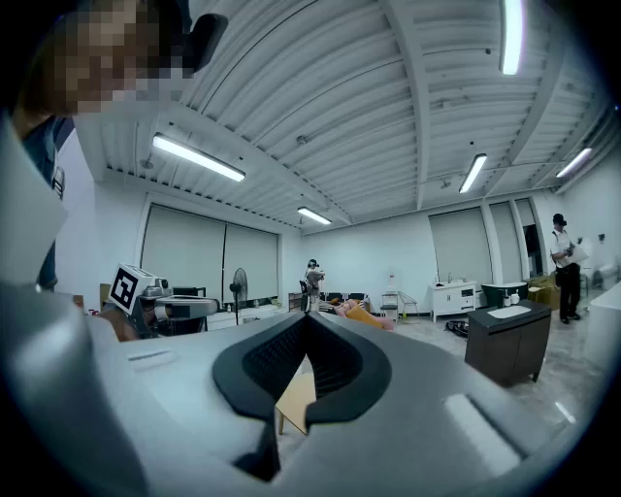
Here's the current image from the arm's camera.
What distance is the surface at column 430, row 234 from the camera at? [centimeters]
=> 330.9 cm.
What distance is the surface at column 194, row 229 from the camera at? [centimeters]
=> 288.6 cm.
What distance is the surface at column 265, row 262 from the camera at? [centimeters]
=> 446.3 cm.
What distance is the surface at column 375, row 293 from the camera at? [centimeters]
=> 392.4 cm.
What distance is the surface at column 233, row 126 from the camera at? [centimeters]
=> 136.5 cm.
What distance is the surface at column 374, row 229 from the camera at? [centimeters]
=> 423.8 cm.
